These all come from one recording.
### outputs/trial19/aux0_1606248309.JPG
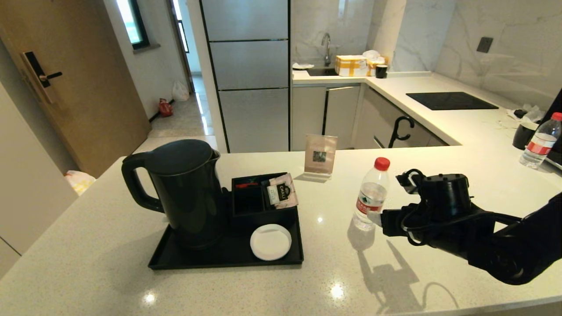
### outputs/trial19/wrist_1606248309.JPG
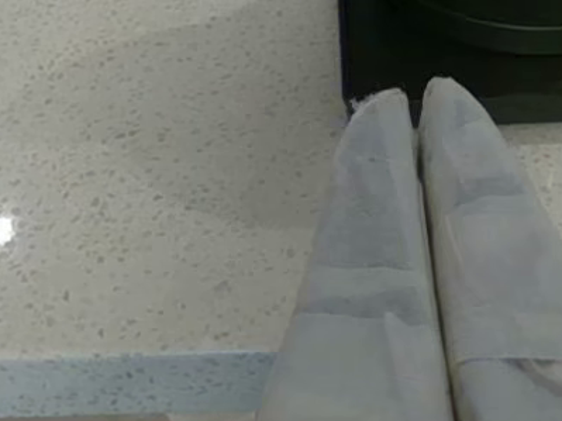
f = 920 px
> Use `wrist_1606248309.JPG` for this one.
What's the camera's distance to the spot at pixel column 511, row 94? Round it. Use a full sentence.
The distance from the camera to the spot at pixel column 511, row 94 is 39 cm.
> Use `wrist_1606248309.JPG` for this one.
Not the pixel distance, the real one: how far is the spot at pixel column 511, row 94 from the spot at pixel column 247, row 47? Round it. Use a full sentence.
Measured in 3D, the distance from the spot at pixel column 511, row 94 to the spot at pixel column 247, row 47 is 13 cm.
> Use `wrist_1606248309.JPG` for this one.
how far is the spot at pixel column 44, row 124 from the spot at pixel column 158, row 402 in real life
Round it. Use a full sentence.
The segment joining the spot at pixel column 158, row 402 and the spot at pixel column 44, row 124 has a length of 15 cm.
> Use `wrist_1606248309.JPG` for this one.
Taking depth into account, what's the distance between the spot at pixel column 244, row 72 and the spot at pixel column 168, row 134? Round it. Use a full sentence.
The actual distance between the spot at pixel column 244, row 72 and the spot at pixel column 168, row 134 is close to 5 cm.
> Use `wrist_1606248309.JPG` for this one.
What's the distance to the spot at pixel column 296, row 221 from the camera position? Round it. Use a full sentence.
The image puts the spot at pixel column 296, row 221 at a depth of 37 cm.
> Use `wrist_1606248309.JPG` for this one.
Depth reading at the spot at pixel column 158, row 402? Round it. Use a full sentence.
From where the picture was taken, the spot at pixel column 158, row 402 is about 34 cm away.
